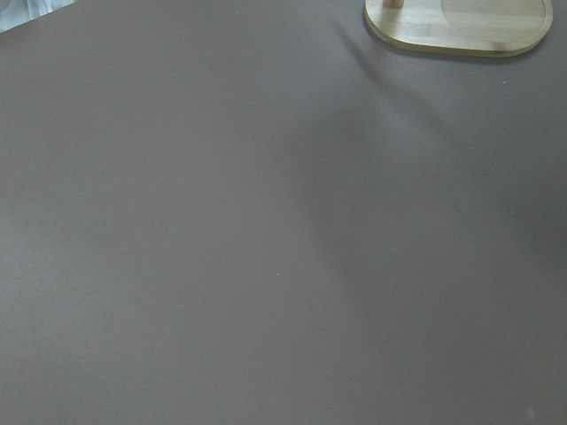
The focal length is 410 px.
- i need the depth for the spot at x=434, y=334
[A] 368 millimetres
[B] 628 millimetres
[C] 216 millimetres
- [A]
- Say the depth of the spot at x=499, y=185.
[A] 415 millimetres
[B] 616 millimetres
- [A]
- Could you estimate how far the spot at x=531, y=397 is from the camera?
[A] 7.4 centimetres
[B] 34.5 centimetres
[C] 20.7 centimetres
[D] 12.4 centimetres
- [B]
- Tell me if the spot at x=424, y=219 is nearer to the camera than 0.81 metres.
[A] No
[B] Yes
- [B]
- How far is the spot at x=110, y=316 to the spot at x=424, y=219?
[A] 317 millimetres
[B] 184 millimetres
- [A]
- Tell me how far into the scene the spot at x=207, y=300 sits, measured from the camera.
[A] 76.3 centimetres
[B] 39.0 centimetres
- [B]
